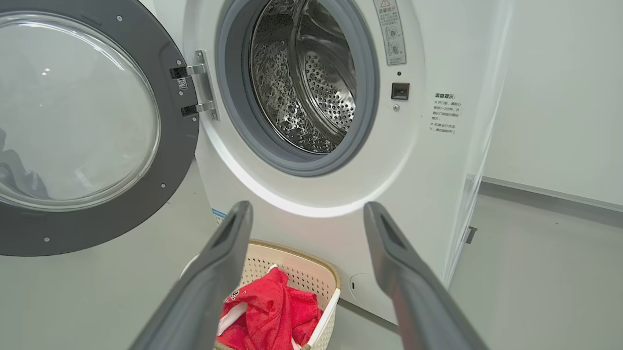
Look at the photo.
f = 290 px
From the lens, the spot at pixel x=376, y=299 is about 537 mm away.
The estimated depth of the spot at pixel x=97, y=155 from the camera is 452 mm.
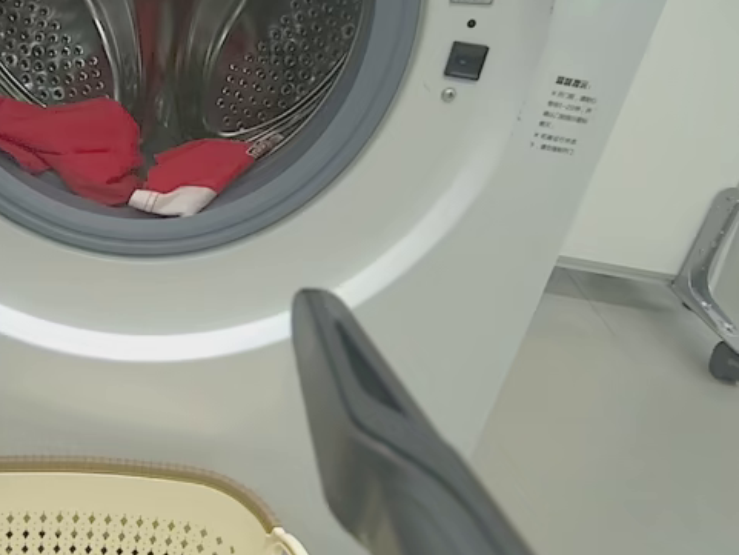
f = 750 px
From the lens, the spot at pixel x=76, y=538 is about 529 mm away.
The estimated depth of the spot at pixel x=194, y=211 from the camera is 495 mm.
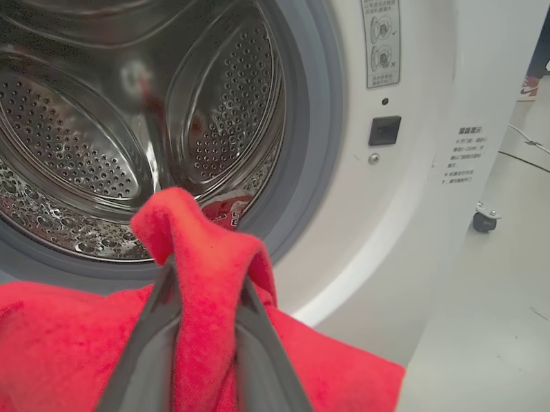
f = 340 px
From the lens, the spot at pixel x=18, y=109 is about 472 mm away.
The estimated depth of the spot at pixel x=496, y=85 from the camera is 260 mm.
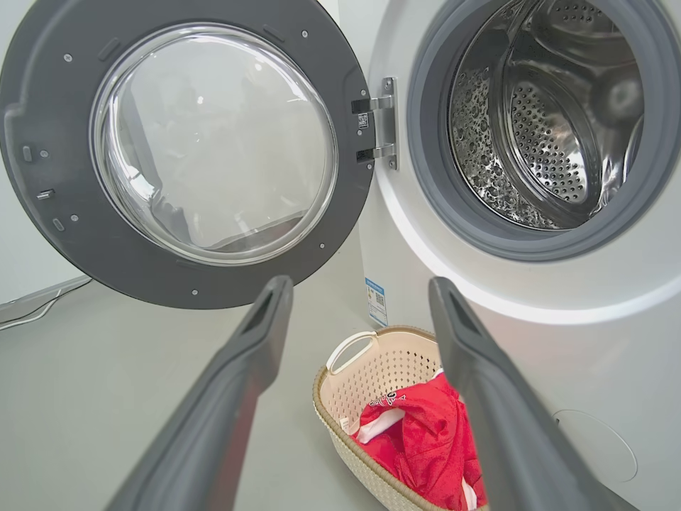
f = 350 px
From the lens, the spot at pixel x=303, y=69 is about 458 mm away.
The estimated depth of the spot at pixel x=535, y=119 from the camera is 716 mm.
